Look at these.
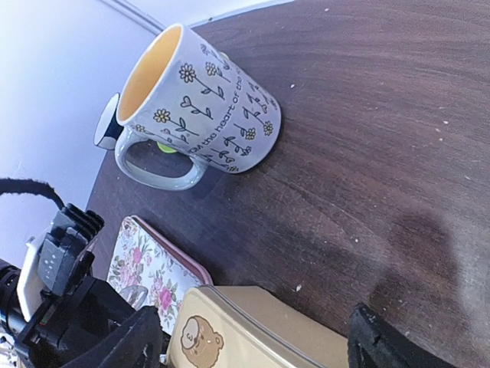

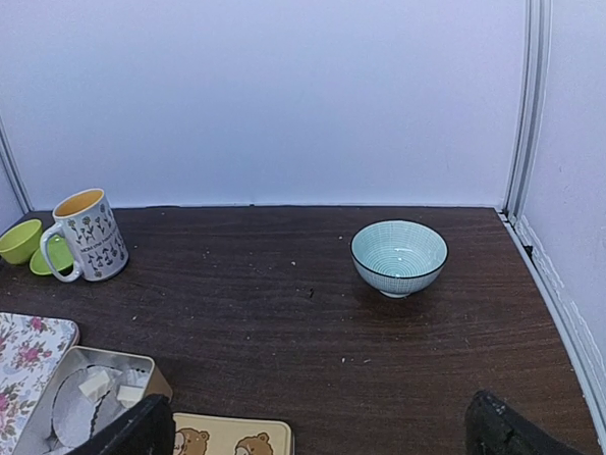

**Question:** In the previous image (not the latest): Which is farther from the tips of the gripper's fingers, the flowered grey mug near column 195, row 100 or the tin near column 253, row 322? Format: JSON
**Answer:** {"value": "flowered grey mug"}

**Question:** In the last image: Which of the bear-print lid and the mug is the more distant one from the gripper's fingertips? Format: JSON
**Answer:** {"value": "mug"}

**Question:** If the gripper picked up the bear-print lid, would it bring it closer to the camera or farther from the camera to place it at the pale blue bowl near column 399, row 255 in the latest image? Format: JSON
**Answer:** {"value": "farther"}

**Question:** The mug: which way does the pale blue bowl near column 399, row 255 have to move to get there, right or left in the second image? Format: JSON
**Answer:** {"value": "left"}

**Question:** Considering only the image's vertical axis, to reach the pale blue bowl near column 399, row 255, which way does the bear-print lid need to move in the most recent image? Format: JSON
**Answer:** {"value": "up"}

